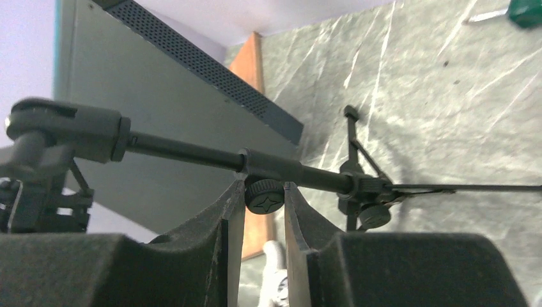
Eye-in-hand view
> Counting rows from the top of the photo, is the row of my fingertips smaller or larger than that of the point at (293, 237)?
smaller
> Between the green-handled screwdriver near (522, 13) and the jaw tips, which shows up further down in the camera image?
the jaw tips
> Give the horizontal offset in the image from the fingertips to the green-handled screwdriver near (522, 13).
right 16.6cm
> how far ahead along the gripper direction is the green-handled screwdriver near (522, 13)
around 10.4cm
